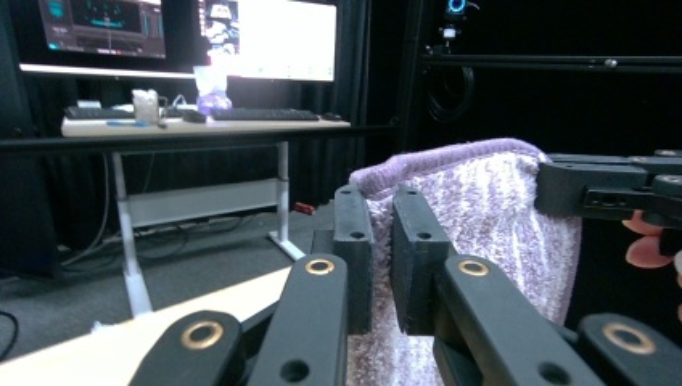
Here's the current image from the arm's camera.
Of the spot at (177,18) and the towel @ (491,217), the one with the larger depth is the spot at (177,18).
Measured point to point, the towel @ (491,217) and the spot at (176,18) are 1.62 metres apart.
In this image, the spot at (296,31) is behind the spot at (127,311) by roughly 0.22 metres.
